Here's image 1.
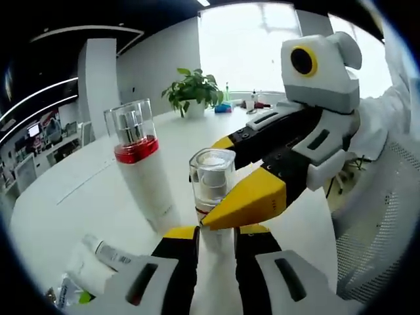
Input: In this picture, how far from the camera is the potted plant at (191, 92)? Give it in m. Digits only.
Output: 0.75
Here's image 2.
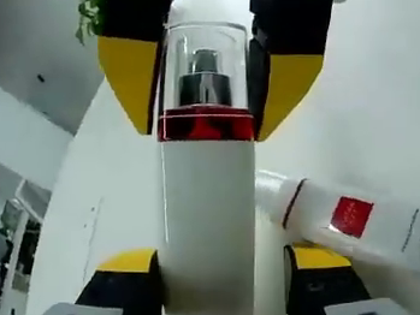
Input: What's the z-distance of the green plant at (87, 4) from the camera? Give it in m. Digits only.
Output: 0.59
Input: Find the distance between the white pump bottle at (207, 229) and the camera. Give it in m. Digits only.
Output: 0.09
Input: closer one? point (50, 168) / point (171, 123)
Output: point (171, 123)
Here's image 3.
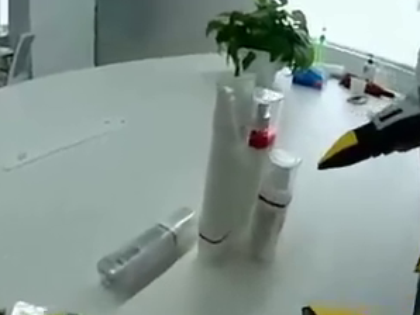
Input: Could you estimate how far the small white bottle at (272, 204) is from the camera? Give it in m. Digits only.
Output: 0.27
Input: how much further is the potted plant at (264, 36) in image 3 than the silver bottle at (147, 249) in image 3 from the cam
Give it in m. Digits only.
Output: 0.65
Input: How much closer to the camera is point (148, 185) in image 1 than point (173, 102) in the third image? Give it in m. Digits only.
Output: 0.65
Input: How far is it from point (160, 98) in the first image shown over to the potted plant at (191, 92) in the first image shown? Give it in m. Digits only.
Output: 2.29
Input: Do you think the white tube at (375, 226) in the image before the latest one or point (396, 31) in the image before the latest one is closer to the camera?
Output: white tube at (375, 226) in the image before the latest one
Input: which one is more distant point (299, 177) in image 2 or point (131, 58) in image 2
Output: point (299, 177) in image 2
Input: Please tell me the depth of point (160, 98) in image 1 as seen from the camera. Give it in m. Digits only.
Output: 2.61
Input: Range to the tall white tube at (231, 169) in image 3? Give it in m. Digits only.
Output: 0.25
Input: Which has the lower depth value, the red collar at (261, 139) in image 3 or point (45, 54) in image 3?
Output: red collar at (261, 139) in image 3
